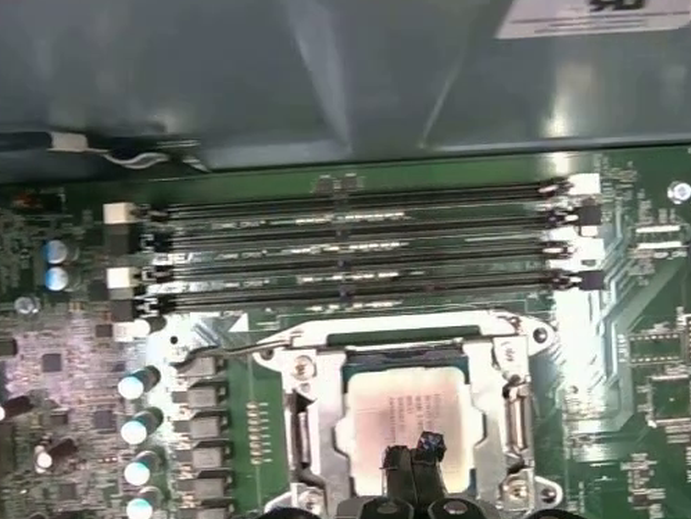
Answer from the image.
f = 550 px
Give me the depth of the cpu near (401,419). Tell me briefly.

183 millimetres or so.

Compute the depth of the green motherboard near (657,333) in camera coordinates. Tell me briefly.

Estimated at 187 millimetres.

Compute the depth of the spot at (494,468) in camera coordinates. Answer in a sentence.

I'd say 183 millimetres.

